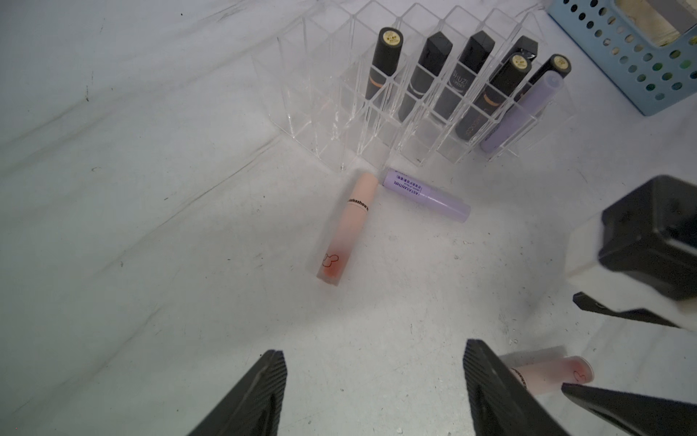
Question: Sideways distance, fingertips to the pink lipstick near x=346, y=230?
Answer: 1.1 cm to the left

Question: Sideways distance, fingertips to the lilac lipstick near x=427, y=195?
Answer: 5.8 cm to the right

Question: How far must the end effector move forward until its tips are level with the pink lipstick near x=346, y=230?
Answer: approximately 10.8 cm

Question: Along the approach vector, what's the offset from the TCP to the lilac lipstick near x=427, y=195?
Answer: approximately 13.6 cm

